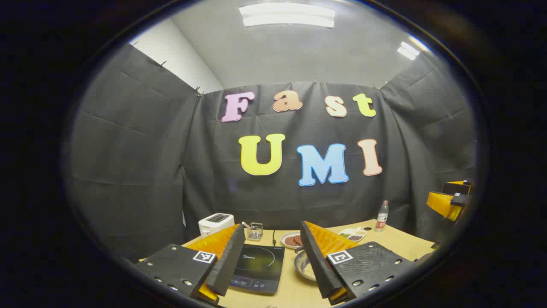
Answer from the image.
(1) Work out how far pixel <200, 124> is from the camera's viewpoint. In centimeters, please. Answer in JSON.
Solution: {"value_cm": 115}
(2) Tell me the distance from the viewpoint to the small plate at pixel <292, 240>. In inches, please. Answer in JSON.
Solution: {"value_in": 26}
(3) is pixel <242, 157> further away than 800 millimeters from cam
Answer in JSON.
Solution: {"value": true}
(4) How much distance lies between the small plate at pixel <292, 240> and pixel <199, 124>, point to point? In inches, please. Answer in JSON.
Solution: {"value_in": 52}
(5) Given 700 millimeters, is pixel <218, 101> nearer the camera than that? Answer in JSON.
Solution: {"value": false}
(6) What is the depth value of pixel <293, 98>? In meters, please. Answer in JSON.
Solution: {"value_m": 1.15}
